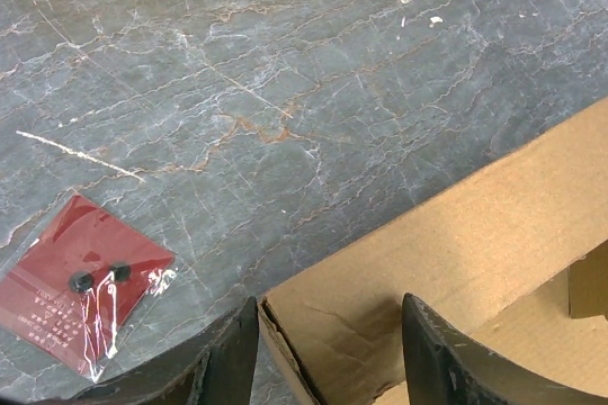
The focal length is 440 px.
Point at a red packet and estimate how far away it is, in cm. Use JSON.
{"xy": [72, 290], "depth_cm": 21.2}
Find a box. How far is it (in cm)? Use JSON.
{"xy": [547, 257], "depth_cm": 16.4}
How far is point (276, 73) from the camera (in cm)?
26.0
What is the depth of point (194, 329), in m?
0.221
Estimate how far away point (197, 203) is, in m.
0.235
